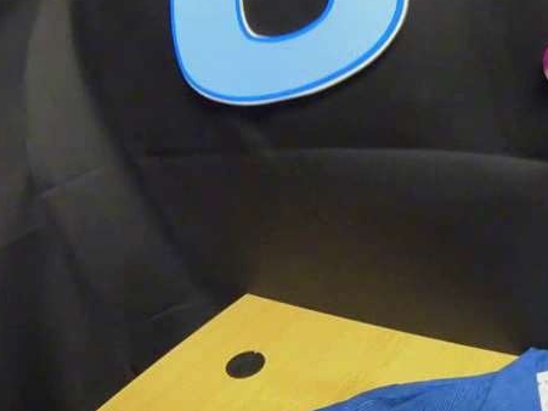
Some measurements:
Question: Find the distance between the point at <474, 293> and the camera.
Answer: The estimated depth of the point at <474, 293> from the camera is 34.3 centimeters.

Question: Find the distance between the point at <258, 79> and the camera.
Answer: The estimated depth of the point at <258, 79> from the camera is 38.0 centimeters.

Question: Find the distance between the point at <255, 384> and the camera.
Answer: The estimated depth of the point at <255, 384> from the camera is 42.0 centimeters.

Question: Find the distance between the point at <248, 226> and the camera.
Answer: The estimated depth of the point at <248, 226> from the camera is 51.5 centimeters.

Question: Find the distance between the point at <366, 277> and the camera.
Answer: The estimated depth of the point at <366, 277> from the camera is 43.3 centimeters.

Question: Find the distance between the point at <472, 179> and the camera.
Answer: The estimated depth of the point at <472, 179> from the camera is 29.3 centimeters.

